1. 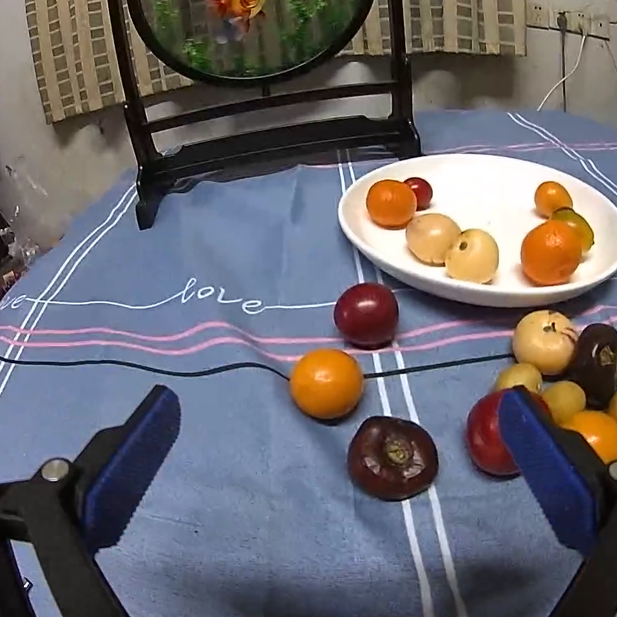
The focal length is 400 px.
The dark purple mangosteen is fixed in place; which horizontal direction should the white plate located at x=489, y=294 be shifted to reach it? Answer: Left.
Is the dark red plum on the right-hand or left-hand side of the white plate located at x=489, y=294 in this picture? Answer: Left.
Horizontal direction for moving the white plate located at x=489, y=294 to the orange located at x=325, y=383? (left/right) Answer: Left.
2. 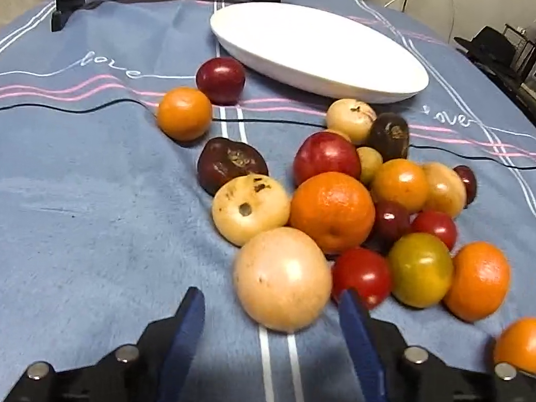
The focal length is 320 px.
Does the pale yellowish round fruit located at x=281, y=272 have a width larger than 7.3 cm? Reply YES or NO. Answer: NO.
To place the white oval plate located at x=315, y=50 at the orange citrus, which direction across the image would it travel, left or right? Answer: Right.
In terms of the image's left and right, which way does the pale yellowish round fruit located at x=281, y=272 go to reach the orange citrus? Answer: Right.
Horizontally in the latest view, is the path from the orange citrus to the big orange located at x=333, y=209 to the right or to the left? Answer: Left.
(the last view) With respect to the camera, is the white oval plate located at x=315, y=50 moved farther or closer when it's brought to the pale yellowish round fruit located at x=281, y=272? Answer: Closer.
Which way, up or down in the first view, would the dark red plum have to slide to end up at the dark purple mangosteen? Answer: Down.
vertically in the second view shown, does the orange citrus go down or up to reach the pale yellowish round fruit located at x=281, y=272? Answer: Up.
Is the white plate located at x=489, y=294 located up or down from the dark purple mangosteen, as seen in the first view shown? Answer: Up.
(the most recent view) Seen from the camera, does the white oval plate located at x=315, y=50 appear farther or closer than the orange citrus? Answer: Farther.
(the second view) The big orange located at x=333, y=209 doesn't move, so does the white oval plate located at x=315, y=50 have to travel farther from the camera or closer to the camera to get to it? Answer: Closer.
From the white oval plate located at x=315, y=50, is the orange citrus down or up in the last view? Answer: Down.
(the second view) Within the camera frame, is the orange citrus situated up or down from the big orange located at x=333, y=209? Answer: Down.
